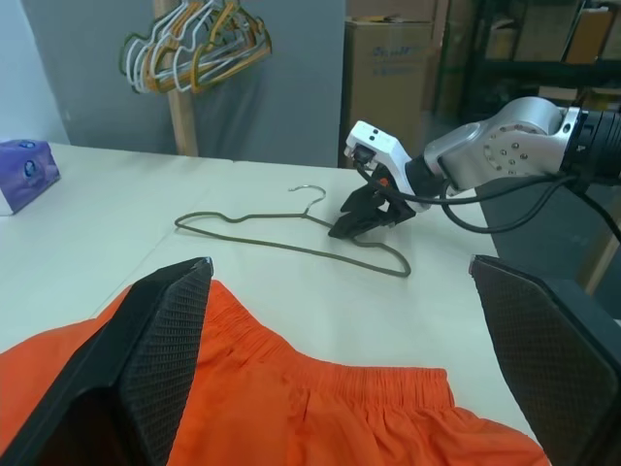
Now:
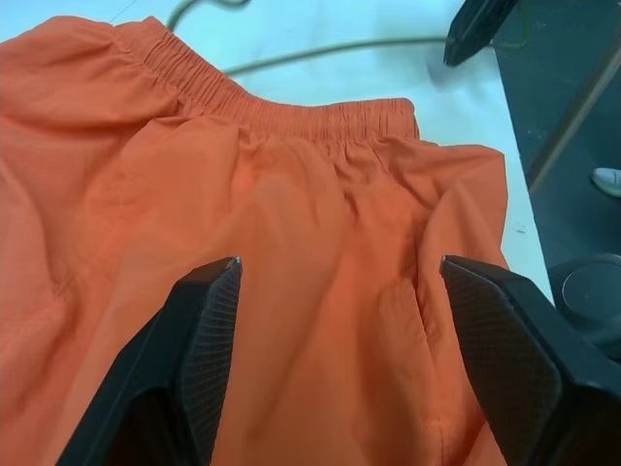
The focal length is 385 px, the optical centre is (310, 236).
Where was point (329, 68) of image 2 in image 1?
[357, 303]
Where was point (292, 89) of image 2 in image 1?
[326, 330]
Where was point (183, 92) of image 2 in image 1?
[233, 358]
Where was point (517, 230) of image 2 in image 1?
out of view
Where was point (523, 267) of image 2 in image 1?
out of view
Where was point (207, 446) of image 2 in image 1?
on the gripper
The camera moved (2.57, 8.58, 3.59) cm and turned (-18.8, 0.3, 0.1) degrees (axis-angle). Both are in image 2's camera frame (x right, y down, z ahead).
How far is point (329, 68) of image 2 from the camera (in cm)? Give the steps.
In image 1: (357, 303)
Lens distortion: small
Corrected for the turn = (357, 303) rotated by (18.8, -0.3, -0.1) degrees = (355, 175)
Disparity in y = 175 - 68 = 107 px
Pixels from centre = 175 - 236 = -61 px
Depth = (focal length × move down - pixels from centre × move ahead) / disparity = (385 × 8.58 - (-61) × 3.59) / 107 = (3303.3 - (-218.99)) / 107 = 3522.29 / 107 = 32.9 cm
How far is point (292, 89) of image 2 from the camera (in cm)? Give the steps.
In image 1: (326, 330)
Lens distortion: small
Corrected for the turn = (326, 330) rotated by (18.8, -0.3, -0.1) degrees = (324, 202)
Disparity in y = 202 - 89 = 113 px
Pixels from centre = 202 - 236 = -34 px
Depth = (focal length × move down - pixels from centre × move ahead) / disparity = (385 × 8.58 - (-34) × 3.59) / 113 = (3303.3 - (-122.06)) / 113 = 3425.36 / 113 = 30.3 cm
